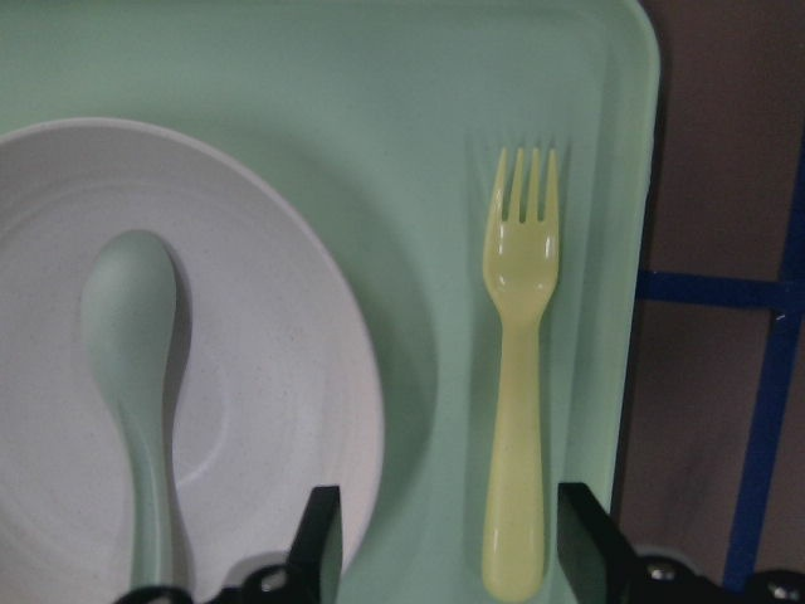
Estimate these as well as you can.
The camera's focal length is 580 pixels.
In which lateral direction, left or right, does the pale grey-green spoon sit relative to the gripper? left
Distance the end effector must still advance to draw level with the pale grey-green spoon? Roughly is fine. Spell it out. five centimetres
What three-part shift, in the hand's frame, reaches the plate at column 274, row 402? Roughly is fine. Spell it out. left by six centimetres / up by two centimetres / forward by six centimetres
